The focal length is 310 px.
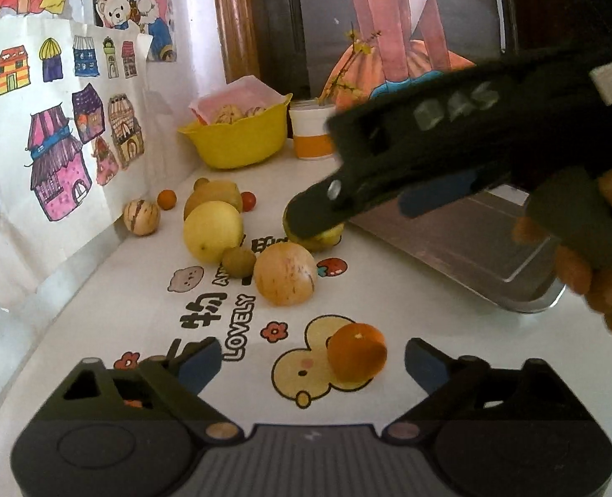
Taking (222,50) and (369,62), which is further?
(369,62)

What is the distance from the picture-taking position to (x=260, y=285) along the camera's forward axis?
0.693ft

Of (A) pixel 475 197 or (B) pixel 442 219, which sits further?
(A) pixel 475 197

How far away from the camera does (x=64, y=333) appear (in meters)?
0.20

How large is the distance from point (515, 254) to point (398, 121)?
219mm

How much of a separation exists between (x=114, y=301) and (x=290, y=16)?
0.83 meters

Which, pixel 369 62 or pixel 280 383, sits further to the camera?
pixel 369 62

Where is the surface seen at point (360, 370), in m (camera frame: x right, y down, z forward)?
(0.028, 0.063, 0.149)

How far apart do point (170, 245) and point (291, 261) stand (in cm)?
18.3

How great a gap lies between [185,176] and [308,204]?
487 millimetres

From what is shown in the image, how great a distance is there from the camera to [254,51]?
561 millimetres

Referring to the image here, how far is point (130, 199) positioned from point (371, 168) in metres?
0.37

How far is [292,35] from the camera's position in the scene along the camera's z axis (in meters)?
0.71

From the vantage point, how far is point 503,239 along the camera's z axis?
0.25m

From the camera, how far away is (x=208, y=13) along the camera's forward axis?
1.658 ft

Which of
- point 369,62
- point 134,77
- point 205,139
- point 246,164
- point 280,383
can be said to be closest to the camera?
point 280,383

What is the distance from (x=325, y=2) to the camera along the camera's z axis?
649 mm

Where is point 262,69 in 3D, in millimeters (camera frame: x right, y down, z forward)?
(-102, -417, 627)

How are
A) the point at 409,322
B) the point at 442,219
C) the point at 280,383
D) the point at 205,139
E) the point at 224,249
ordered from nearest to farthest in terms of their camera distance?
the point at 280,383 → the point at 409,322 → the point at 224,249 → the point at 442,219 → the point at 205,139

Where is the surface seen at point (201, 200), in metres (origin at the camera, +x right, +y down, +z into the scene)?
(-0.107, -0.050, 0.301)

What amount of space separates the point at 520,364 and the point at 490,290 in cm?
5.8

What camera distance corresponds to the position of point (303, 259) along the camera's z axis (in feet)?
0.70

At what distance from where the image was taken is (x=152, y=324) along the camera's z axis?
0.21 metres
